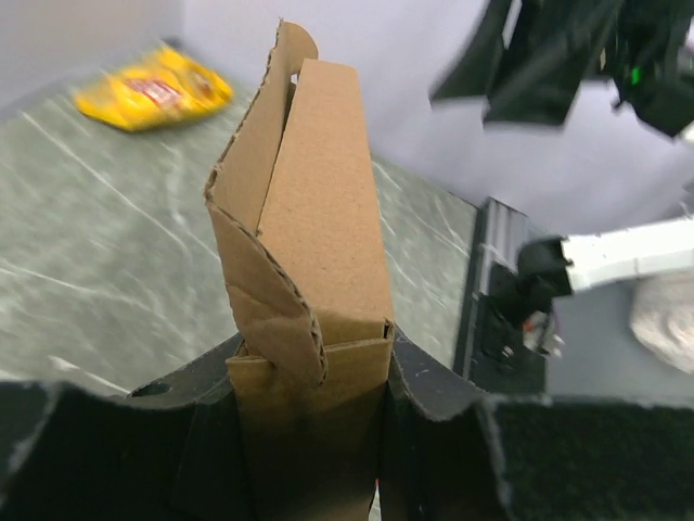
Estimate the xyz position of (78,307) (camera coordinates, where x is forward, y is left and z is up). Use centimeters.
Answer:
(46.4, 29.4, -4.9)

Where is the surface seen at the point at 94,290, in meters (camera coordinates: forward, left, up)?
(0.482, 0.287, -0.031)

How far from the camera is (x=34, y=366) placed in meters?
0.416

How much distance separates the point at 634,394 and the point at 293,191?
0.804 m

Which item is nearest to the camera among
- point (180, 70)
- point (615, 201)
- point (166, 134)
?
point (166, 134)

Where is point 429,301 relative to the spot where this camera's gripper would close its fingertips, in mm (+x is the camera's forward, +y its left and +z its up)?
(509, -136, -41)

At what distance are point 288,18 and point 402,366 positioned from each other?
822 mm

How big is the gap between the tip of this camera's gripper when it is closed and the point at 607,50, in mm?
373

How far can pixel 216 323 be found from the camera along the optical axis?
511 millimetres

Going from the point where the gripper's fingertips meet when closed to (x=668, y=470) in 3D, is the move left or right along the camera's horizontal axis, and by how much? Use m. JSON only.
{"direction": "right", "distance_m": 0.031}

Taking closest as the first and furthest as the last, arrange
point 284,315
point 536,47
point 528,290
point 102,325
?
point 284,315 < point 536,47 < point 102,325 < point 528,290

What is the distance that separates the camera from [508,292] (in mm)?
662

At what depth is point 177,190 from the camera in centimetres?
60.9

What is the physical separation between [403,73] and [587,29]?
1.661ft

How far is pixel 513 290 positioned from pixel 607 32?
0.410 metres

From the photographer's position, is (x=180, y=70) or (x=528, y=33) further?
(x=180, y=70)

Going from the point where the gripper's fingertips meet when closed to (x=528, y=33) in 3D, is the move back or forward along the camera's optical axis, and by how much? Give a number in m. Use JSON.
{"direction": "forward", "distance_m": 0.203}

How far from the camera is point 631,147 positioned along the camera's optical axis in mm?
740

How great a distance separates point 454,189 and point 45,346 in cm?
72.9

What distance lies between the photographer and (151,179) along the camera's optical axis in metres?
0.604

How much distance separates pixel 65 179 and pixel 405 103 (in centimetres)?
57.7

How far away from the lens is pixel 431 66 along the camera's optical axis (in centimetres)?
74.7

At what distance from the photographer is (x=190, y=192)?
0.617 m

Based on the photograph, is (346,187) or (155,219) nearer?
(346,187)

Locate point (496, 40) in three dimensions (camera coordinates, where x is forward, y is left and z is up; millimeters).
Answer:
(354, -127, 187)

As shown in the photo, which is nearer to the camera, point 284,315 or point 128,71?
point 284,315

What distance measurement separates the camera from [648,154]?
74.0cm
